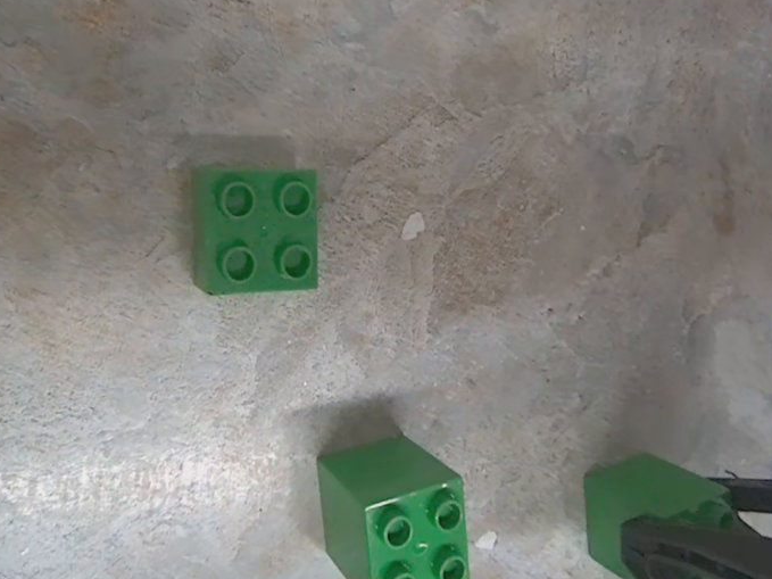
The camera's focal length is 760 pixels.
Which vertical direction in the frame gets the studs-up green brick at <255, 229> over to the tipped green brick at <395, 537>? Answer in JSON.
Answer: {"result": "down"}
Horizontal position check: is the studs-up green brick at <255, 229> right or left of the tipped green brick at <395, 537> in the image? Answer in JSON.
Answer: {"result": "left"}
Would the robot find the studs-up green brick at <255, 229> narrow enough for its fingers, which open to 20 millimetres? Answer in JSON.
Answer: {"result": false}
